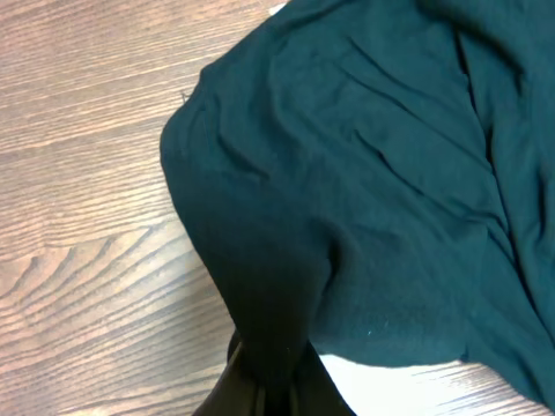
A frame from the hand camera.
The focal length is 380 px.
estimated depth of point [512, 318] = 28.1 cm
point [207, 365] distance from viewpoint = 29.1 cm
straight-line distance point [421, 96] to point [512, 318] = 18.8 cm
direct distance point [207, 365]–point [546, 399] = 26.0 cm
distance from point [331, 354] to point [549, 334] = 16.5 cm
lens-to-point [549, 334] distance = 27.9 cm
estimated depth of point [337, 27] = 32.5 cm
